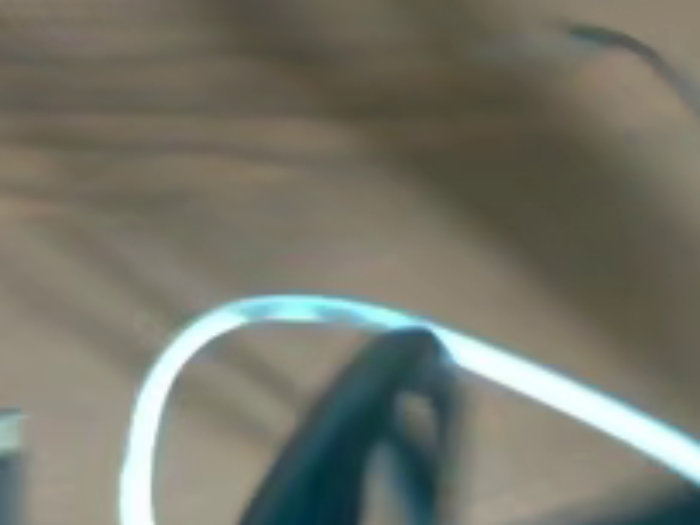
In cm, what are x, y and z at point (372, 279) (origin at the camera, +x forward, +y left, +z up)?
(45.1, -0.7, -0.6)

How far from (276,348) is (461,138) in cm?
13.7

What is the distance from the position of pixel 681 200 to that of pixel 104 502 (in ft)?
1.085

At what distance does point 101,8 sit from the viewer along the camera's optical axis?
15.99 inches

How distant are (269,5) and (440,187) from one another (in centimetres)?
10.6

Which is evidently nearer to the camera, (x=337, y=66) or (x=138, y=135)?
(x=138, y=135)

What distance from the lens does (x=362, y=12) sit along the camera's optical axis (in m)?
0.479

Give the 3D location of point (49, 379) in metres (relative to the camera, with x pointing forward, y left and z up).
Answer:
(0.366, 0.101, -0.039)

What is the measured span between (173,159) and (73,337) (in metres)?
0.079

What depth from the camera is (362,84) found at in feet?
1.542

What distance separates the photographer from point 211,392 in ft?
1.311

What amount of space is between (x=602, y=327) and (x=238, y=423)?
191mm

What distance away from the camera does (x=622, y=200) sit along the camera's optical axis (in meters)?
0.544

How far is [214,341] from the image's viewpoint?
15.94 inches

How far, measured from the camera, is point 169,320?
396mm

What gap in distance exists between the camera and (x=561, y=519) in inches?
18.86

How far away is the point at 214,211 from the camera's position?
0.416 m

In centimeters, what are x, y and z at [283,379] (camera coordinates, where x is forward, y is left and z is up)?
(41.8, 2.6, -4.3)

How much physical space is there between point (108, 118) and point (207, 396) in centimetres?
10.7
